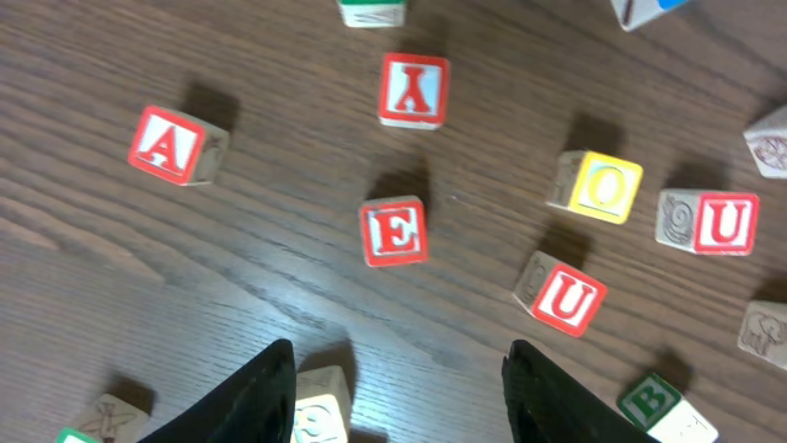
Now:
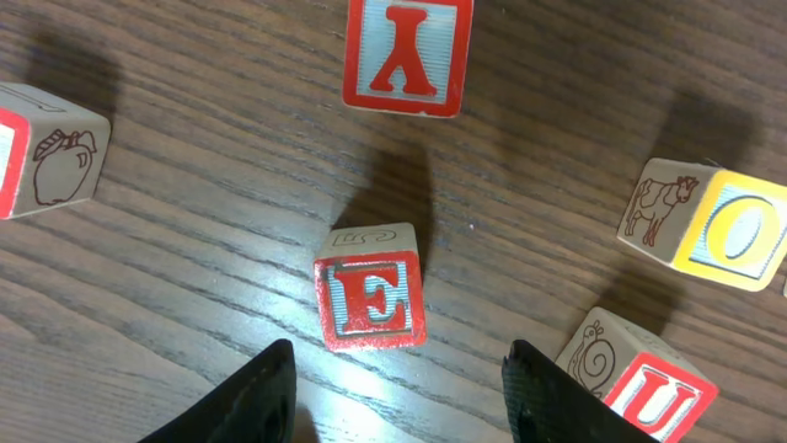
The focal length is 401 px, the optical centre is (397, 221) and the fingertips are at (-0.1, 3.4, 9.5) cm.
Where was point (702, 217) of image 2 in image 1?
[582, 178]
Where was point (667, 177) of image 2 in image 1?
[567, 161]
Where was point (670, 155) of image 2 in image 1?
[574, 151]
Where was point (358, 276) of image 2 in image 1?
[387, 217]
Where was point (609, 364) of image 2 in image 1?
[542, 277]
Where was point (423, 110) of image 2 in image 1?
[423, 120]
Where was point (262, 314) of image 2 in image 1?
[318, 260]
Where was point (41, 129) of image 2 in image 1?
[207, 134]
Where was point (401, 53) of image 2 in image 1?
[411, 90]
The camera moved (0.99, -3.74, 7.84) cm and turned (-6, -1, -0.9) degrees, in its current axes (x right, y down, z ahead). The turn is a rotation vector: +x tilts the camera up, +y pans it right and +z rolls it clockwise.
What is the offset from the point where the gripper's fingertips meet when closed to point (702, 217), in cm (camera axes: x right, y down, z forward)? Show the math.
In image 1: (582, 178)
Lens distortion: small
With the camera's turn undone = (582, 178) rotated by (6, 1, 0.9) degrees = (595, 137)
Shift in x = 595 - 702 = -107 px
Pixels from centre = 595 - 397 = 198 px
Depth = (focal length · move right - pixels from centre · move ahead) / shift = (401 · 0.99 - 198 · 7.84) / (-107) = (396.99 - 1552.32) / (-107) = -1155.33 / (-107) = 10.8 cm
Right of the camera ≈ 8.4 cm
Down from the camera ≈ -0.1 cm
From the fingertips = (right, down, depth) - fingertips = (8.4, -0.1, 10.8) - (-0.1, 3.4, 9.5) = (8.5, -3.5, 1.3) cm
Is that point where the fingertips would close? no
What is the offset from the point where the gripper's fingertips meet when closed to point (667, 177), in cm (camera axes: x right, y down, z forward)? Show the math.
In image 1: (567, 161)
Lens distortion: small
With the camera's turn undone = (567, 161) rotated by (6, 1, 0.9) degrees = (580, 119)
Shift in x = 580 - 667 = -87 px
Pixels from centre = 580 - 397 = 183 px
Depth = (focal length · move right - pixels from centre · move ahead) / shift = (401 · 0.99 - 183 · 7.84) / (-87) = (396.99 - 1434.72) / (-87) = -1037.73 / (-87) = 11.9 cm
Right of the camera = (x - centre x) · depth / focal length = (667 - 397) · 11.9 / 401 = 8.0 cm
Down from the camera = (y - centre y) · depth / focal length = (177 - 221) · 11.9 / 401 = -1.3 cm
From the fingertips = (right, down, depth) - fingertips = (8.0, -1.3, 11.9) - (-0.1, 3.4, 9.5) = (8.1, -4.7, 2.4) cm
Is that point where the fingertips would close? no
